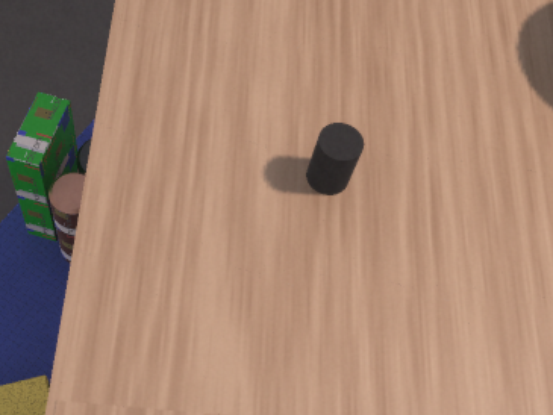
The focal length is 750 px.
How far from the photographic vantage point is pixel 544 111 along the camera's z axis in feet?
1.195

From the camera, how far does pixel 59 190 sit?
79.5cm

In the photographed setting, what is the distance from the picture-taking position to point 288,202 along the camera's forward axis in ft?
1.044

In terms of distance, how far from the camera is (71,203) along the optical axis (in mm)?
788

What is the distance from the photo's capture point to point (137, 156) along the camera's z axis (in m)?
0.319

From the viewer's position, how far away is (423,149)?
0.343 m

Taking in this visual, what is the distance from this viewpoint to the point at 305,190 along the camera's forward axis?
0.323 m

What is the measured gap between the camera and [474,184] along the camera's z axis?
1.106 feet

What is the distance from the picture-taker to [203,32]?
1.178 feet
